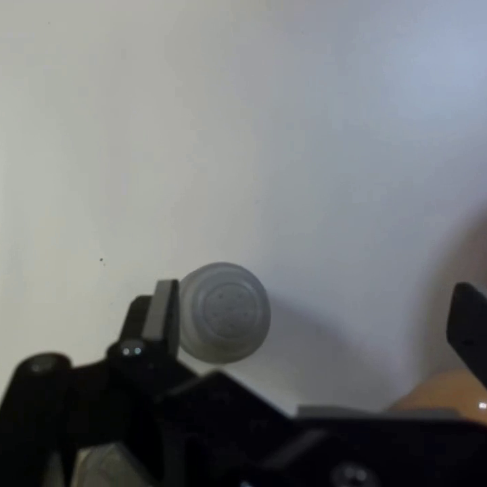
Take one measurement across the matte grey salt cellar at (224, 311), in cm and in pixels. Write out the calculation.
Physical size: about 4.0 cm
Edge pixels: (224, 262), (225, 364)
Size in the image = sqrt((225 - 224)^2 + (364 - 262)^2) = 102 px
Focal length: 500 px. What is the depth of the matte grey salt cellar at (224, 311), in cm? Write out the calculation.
Depth = focal length * physical size / size in the image = 500 * 4.0 / 102 = 19.6 cm
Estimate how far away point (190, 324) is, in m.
0.187
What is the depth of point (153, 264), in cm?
25.4
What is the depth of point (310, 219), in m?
0.261
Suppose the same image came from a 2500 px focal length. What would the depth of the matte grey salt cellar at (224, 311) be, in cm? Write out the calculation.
Depth = focal length * physical size / size in the image = 2500 * 4.0 / 102 = 98.0 cm
